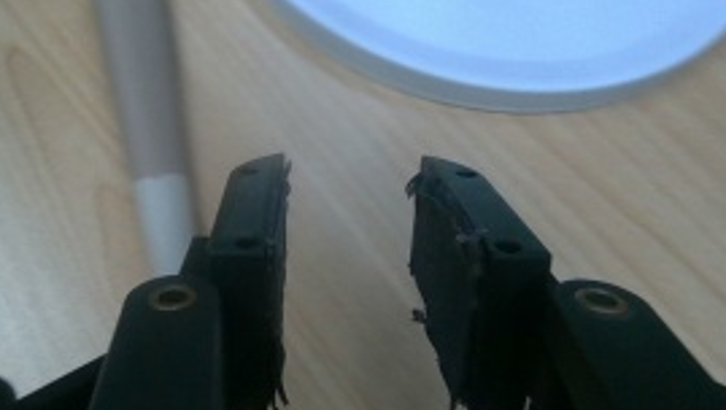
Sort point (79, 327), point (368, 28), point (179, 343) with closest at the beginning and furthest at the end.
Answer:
1. point (179, 343)
2. point (79, 327)
3. point (368, 28)

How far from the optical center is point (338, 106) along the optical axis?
0.186 meters

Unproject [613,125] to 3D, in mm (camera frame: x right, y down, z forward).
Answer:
(80, -26, 199)

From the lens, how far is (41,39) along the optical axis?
177 millimetres

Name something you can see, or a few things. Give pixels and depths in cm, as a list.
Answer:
- spatula handle [128,31]: 17.6 cm

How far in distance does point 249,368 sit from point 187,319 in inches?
0.63

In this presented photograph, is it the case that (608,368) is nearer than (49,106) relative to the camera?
Yes

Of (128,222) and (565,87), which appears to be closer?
(128,222)

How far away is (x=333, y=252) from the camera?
168 millimetres

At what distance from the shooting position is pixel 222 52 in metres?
0.186

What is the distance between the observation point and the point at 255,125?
7.04 inches

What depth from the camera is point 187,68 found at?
182mm

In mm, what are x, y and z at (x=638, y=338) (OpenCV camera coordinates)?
(29, 14, 67)

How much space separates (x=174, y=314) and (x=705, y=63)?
212mm

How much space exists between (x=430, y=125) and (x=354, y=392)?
0.276ft

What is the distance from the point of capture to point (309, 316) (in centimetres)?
16.1

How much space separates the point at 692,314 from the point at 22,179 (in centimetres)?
19.7

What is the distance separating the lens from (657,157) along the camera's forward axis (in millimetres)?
197
